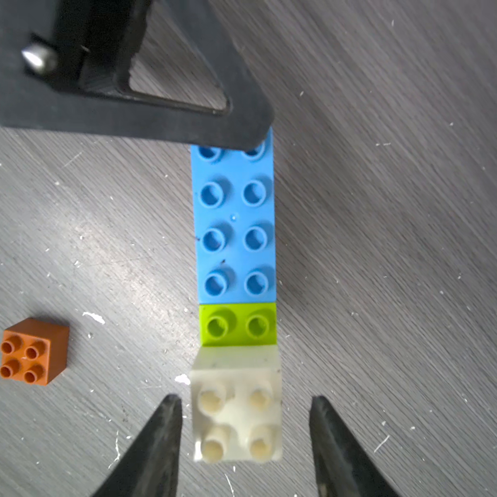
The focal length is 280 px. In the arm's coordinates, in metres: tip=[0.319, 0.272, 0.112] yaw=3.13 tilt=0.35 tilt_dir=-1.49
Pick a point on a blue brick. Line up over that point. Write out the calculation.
Blue brick: at (231, 174)
Where the gripper would land: (274, 410)
Error right in the picture: about -0.016 m
Error up in the picture: about 0.075 m
Picture right, in the arm's axes = (cos(yaw), sin(yaw)) = (cos(3.13), sin(3.13)) = (-1.000, 0.012)
Picture up, in the arm's axes = (-sin(yaw), cos(yaw)) = (-0.012, -1.000)
Move = error right * picture right + error up * picture up = -0.016 * (-1.000, 0.012) + 0.075 * (-0.012, -1.000) = (0.015, -0.075) m
New position = tip + move = (0.319, 0.272) + (0.015, -0.075) = (0.334, 0.197) m
Distance to move = sqrt(0.015^2 + (-0.075)^2) = 0.076 m
Lined up to begin with (within 0.02 m)? 0.076 >= 0.02, so no
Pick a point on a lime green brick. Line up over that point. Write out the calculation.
Lime green brick: at (234, 325)
Where the gripper would land: (274, 410)
Error right in the picture: about -0.015 m
Error up in the picture: about 0.022 m
Picture right, in the arm's axes = (cos(yaw), sin(yaw)) = (cos(3.13), sin(3.13)) = (-1.000, 0.012)
Picture up, in the arm's axes = (-sin(yaw), cos(yaw)) = (-0.012, -1.000)
Move = error right * picture right + error up * picture up = -0.015 * (-1.000, 0.012) + 0.022 * (-0.012, -1.000) = (0.015, -0.022) m
New position = tip + move = (0.319, 0.272) + (0.015, -0.022) = (0.334, 0.250) m
Distance to move = sqrt(0.015^2 + (-0.022)^2) = 0.027 m
Lined up to begin with (within 0.02 m)? 0.027 >= 0.02, so no
